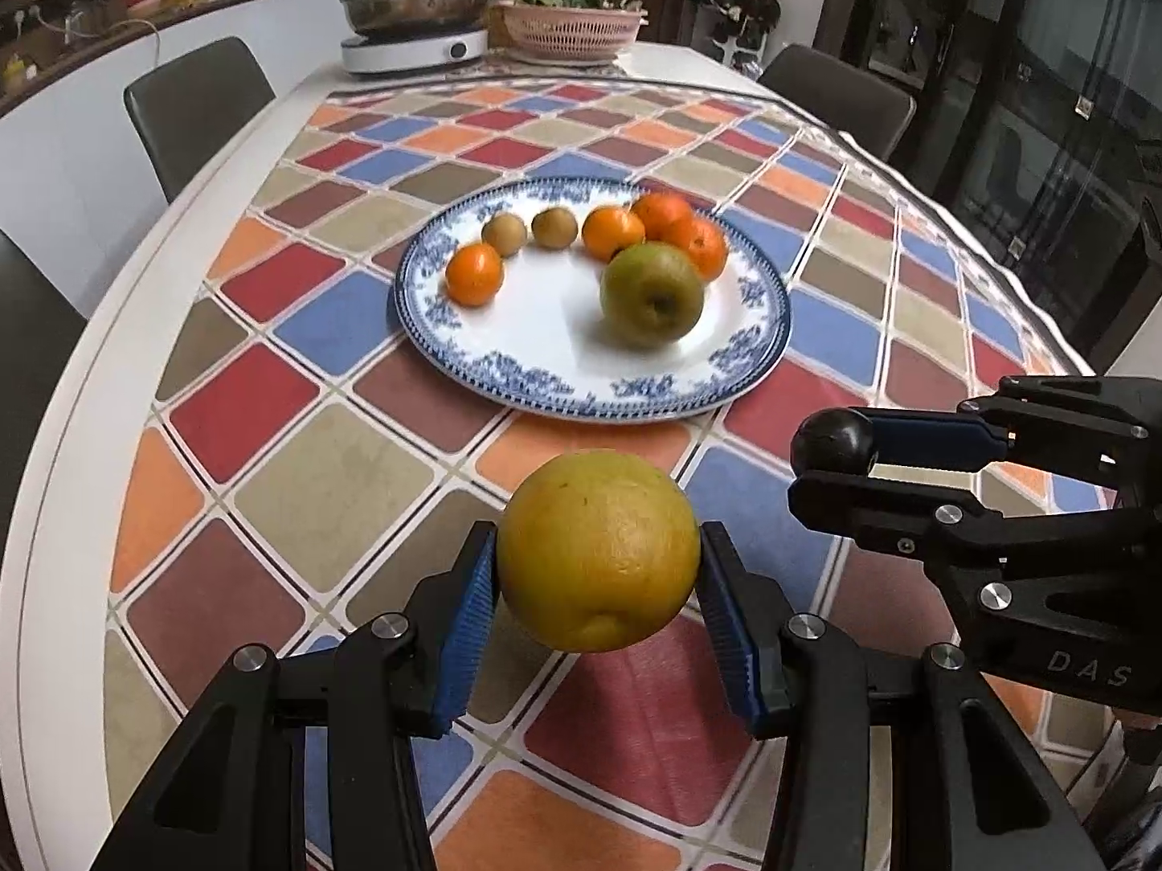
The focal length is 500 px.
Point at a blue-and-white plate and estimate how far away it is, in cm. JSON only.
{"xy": [522, 376], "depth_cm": 21.1}
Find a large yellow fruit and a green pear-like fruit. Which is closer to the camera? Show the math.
Large yellow fruit: at (599, 549), depth ≈ 9.8 cm
Green pear-like fruit: at (650, 296), depth ≈ 21.5 cm
Comparison: 9.8 < 21.5
Closer: large yellow fruit
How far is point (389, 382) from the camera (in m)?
0.215
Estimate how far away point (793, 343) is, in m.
0.264
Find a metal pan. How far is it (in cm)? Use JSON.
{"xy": [418, 8], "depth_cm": 51.4}
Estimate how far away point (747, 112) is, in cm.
59.8
